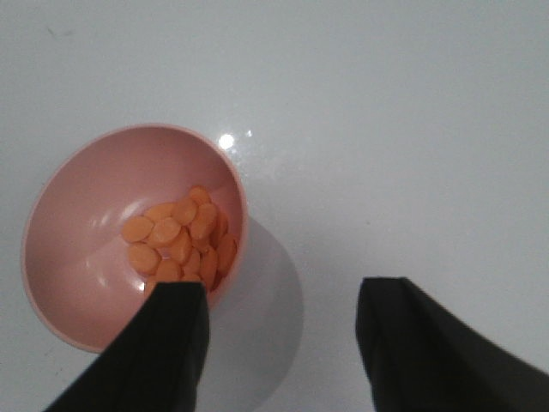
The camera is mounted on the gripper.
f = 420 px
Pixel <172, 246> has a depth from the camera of 0.281m.
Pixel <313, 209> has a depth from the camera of 0.288m.
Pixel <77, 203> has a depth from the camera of 0.276m.
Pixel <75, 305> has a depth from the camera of 0.252m.
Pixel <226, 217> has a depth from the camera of 0.279m.
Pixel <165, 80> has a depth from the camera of 0.345m.
